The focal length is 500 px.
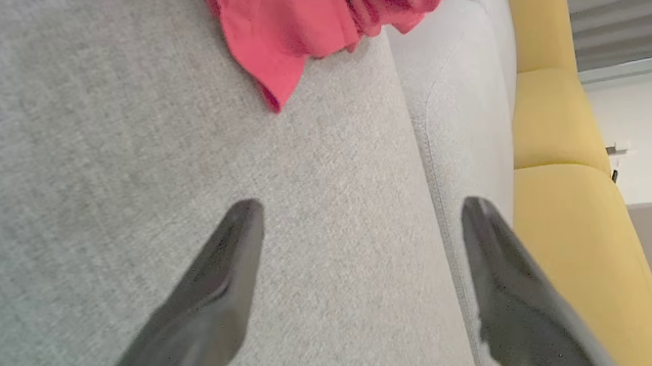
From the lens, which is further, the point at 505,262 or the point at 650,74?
the point at 650,74

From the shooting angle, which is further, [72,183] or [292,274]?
[292,274]

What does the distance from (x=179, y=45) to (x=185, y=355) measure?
114mm

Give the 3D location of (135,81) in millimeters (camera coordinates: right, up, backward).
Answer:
(-53, 29, -144)

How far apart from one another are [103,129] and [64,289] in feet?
0.14

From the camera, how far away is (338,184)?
0.804ft

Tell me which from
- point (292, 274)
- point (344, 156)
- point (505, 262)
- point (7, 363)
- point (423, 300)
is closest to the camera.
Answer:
point (505, 262)

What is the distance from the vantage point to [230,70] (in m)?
0.18

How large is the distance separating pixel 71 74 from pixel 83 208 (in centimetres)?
3.4

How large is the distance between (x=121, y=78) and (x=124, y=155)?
0.071 ft

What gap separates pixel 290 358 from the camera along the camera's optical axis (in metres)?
0.19

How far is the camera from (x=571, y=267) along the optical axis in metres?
1.17

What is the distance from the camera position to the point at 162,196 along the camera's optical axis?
14.8 centimetres

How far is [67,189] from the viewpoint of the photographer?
0.406 feet

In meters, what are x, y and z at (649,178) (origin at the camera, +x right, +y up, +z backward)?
(1.334, 0.019, -1.966)

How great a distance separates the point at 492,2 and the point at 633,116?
126.4 centimetres

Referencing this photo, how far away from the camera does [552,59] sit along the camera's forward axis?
265.6 centimetres

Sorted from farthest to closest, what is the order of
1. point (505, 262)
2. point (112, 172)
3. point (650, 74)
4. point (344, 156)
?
point (650, 74) → point (344, 156) → point (112, 172) → point (505, 262)

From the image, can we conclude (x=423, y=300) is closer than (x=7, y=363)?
No

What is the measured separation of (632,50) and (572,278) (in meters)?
2.90

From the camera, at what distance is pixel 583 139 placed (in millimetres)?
1776

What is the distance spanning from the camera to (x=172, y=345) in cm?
7.3

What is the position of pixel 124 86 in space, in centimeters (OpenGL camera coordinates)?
(-5.5, 2.7, -14.1)
